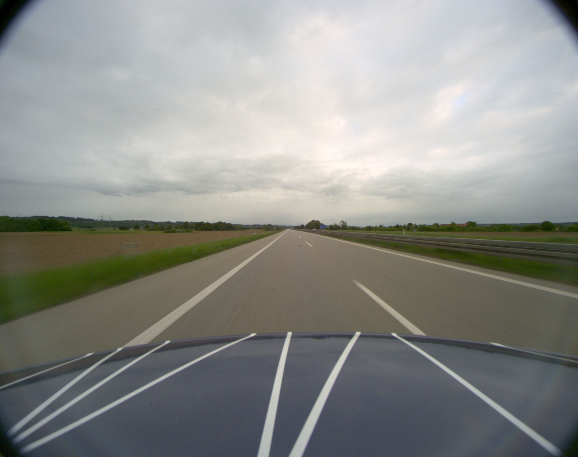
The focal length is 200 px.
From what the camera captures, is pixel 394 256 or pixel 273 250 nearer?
pixel 394 256

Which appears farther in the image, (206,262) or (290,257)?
(290,257)

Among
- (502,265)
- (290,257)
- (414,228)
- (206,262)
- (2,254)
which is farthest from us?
(414,228)

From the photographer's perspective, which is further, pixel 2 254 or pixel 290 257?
pixel 2 254

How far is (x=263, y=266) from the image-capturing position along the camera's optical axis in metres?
9.08

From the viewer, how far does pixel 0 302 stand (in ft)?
13.6

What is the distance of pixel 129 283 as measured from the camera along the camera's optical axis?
673cm

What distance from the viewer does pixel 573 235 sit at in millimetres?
17656

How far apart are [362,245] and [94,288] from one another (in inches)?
658

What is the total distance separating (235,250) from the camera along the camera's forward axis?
16.9 meters

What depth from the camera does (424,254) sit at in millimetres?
10365

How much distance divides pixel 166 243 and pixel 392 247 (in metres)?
39.8

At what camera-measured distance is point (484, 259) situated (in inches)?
312

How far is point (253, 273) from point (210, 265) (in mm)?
3123

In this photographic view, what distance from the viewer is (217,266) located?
9.53 meters

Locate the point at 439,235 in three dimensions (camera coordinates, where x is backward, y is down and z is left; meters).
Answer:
(-31.07, 0.68, -22.86)

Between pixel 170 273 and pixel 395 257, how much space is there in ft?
34.6

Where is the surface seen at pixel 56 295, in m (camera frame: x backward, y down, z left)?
(-5.06, 1.61, 5.82)

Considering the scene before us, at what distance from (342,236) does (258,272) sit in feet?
77.0

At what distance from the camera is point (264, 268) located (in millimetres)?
8738

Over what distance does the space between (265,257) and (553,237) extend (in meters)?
26.8

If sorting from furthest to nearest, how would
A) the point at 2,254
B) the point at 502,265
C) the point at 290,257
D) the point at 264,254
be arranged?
the point at 2,254, the point at 264,254, the point at 290,257, the point at 502,265

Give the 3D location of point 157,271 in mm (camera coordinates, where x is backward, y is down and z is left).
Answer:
(-8248, 1654, 5406)
